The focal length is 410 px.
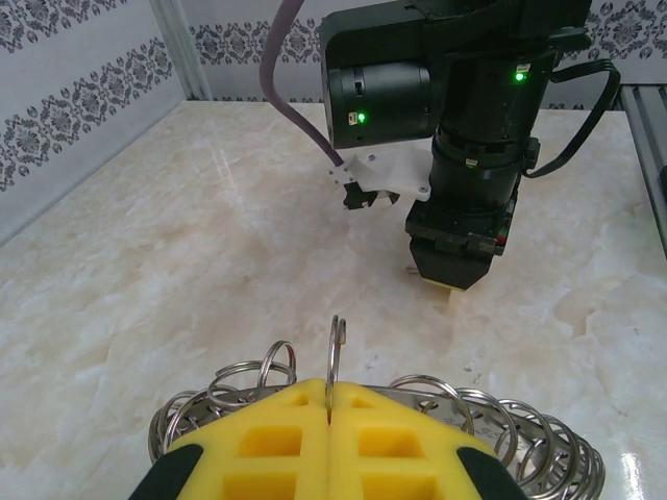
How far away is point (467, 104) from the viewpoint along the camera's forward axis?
0.716 ft

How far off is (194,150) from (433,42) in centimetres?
49.3

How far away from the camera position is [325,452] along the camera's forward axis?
0.062 meters

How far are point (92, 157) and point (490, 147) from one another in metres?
0.631

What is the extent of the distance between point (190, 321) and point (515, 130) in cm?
30.3

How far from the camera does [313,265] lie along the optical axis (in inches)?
15.93

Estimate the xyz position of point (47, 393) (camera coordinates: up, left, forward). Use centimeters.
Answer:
(-11.7, 23.4, 34.0)

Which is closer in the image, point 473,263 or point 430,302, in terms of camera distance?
point 473,263

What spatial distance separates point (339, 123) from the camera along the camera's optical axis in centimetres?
21.6

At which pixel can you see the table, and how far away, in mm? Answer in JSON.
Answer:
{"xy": [156, 281], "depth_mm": 419}

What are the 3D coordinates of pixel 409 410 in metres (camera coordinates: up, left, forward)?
(-0.029, -0.015, 0.076)

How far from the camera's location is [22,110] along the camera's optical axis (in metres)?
0.545

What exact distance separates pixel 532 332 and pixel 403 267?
0.398 ft

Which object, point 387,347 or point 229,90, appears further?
point 229,90

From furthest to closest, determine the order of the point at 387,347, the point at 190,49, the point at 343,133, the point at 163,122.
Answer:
the point at 190,49 > the point at 163,122 > the point at 387,347 > the point at 343,133

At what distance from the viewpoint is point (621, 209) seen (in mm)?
397

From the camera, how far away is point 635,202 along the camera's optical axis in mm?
401

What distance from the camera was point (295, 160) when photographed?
0.552 m

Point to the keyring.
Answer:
(465, 411)
